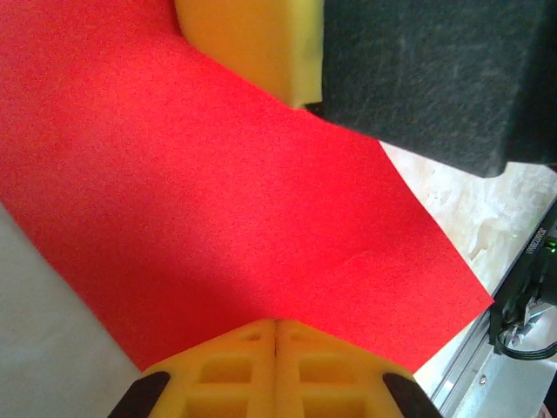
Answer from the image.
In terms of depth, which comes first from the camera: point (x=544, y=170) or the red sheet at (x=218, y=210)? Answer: The red sheet at (x=218, y=210)
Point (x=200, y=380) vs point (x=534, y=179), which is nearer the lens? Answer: Point (x=200, y=380)
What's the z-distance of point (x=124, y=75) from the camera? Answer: Approx. 6.7 cm
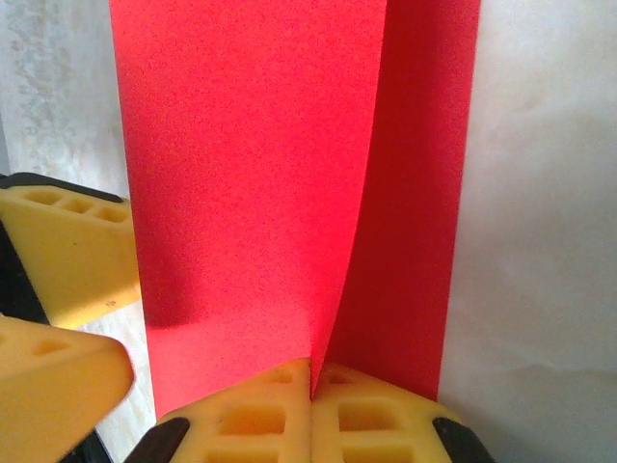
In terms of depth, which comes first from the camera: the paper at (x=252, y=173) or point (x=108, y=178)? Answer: The paper at (x=252, y=173)
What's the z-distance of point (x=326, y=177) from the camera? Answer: Approx. 8.2 cm
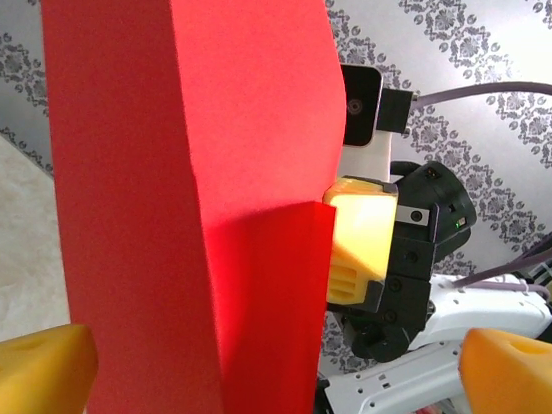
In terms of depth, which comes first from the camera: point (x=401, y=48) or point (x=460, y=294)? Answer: Point (x=460, y=294)
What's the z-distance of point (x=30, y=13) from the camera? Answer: Approx. 64.8 cm
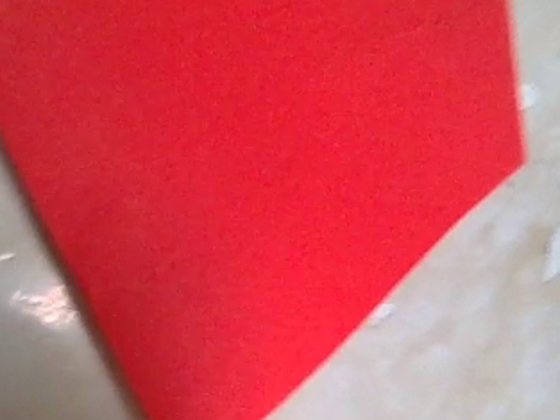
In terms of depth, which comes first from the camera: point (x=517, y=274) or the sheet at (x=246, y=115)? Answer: The sheet at (x=246, y=115)
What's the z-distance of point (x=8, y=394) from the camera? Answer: Approx. 8.0 cm
